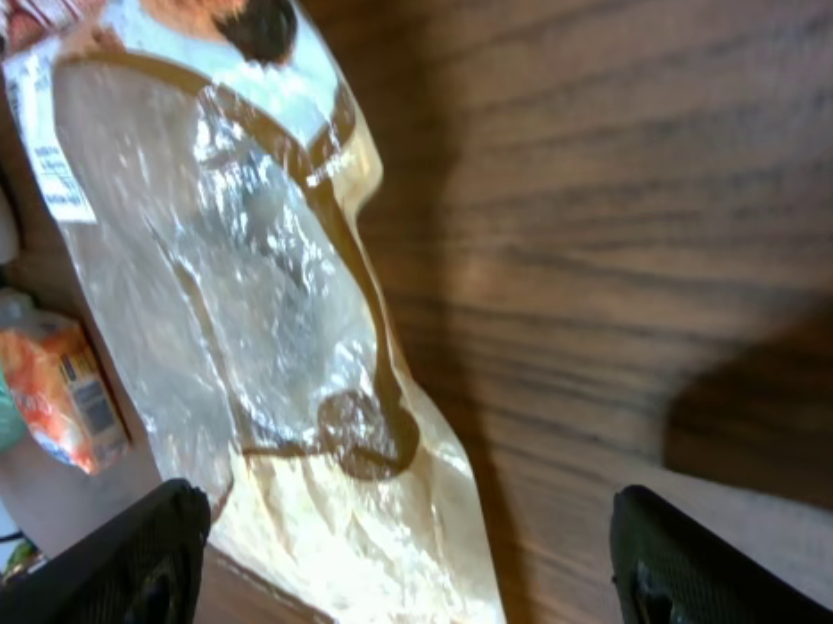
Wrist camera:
1. can u tell if the orange packet is left or right of gripper
left
2. How far forward until the jaws are level with the orange packet? Use cm. Just the number.
15.2
